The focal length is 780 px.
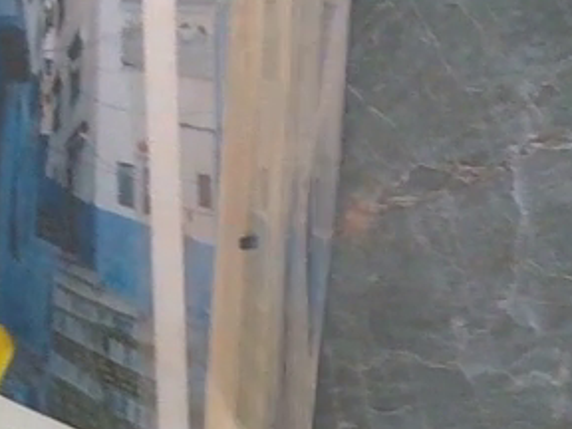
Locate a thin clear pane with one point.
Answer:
[285, 193]

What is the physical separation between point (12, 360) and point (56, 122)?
0.158 meters

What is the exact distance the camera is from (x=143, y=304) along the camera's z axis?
0.356 meters

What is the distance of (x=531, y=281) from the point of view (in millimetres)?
207

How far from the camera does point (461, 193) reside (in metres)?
0.224

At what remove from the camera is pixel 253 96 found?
0.291 m

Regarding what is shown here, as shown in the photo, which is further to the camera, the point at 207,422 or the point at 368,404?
the point at 207,422

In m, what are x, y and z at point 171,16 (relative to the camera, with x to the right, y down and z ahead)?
(-0.048, -0.082, 0.332)

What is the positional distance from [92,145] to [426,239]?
0.213m

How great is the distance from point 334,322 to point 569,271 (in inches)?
3.53

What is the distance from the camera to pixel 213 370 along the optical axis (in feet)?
1.018

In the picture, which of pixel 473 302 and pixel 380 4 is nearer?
pixel 473 302

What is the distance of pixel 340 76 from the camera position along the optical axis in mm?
259

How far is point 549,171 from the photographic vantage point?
0.202m

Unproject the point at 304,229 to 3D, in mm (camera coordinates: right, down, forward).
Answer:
(7, 5, 273)

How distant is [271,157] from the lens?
0.282 m

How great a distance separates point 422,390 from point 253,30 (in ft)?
0.471

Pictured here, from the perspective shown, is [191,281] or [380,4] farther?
[191,281]
